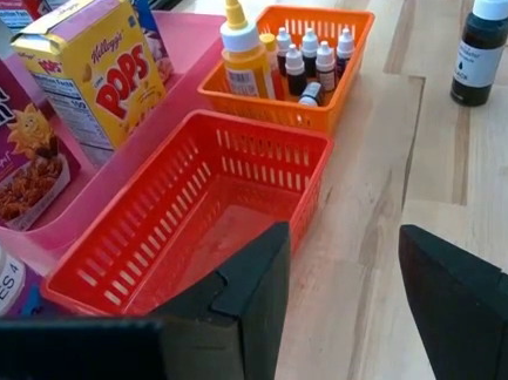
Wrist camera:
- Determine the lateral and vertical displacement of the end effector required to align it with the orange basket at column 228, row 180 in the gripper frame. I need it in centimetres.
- 7.8 centimetres to the left; 5.4 centimetres down
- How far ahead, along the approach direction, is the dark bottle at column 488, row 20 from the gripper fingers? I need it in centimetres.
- 21.7 centimetres
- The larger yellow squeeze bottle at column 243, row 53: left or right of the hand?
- left
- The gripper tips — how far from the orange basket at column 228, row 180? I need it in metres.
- 0.212 metres
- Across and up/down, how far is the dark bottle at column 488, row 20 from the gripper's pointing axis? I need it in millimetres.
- 126 millimetres to the right; 67 millimetres up
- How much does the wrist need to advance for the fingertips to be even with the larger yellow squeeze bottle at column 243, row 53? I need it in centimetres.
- 19.9 centimetres
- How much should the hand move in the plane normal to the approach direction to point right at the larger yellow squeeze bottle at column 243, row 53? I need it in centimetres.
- 6.1 centimetres to the left; 4.3 centimetres up
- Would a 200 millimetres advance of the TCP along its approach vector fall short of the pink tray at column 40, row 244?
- nope
